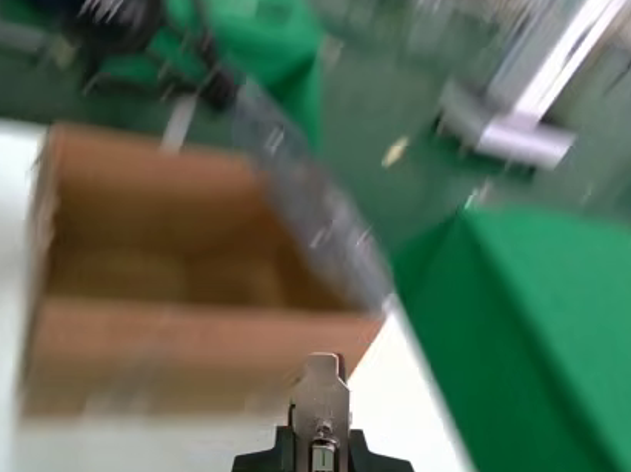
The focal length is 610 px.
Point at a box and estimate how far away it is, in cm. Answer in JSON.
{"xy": [176, 334], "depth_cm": 50.1}
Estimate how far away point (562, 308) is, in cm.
106.0
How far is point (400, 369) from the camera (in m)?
0.762
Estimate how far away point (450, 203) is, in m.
2.703
